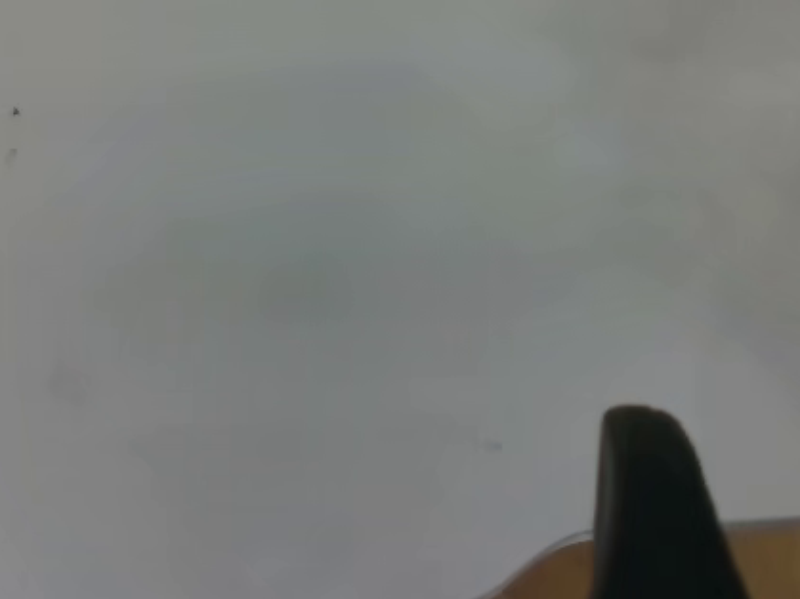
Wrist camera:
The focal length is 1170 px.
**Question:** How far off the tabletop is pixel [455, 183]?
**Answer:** 0.0cm.

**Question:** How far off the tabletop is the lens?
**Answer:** 47.3cm.

